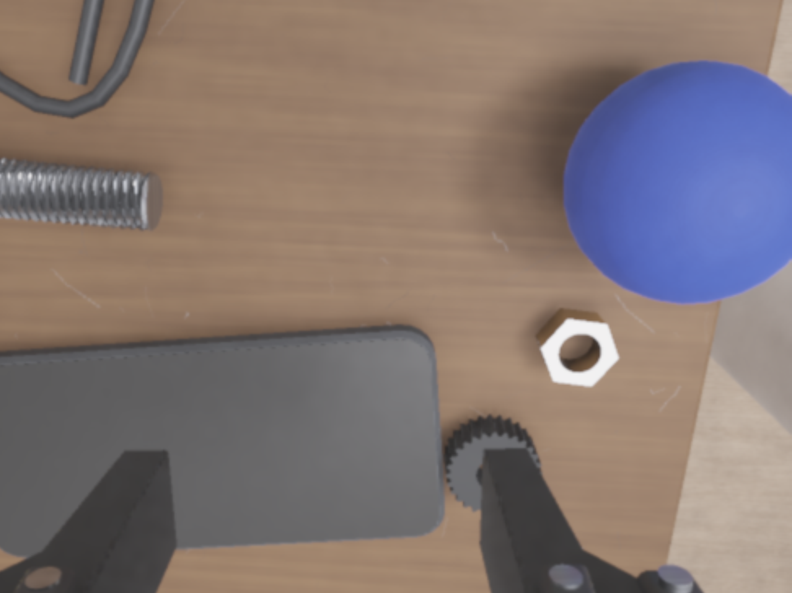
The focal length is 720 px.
[INFO] the gear seen at (470,453) depth: 21.5cm
[INFO] sideways offset of the nut seen at (587,360) from fingertips: 7.3cm right
[INFO] depth reading for the ball seen at (685,183): 14.5cm
[INFO] in-plane offset from the gripper's centerline to the bolt seen at (59,193): 7.1cm left / 5.4cm up
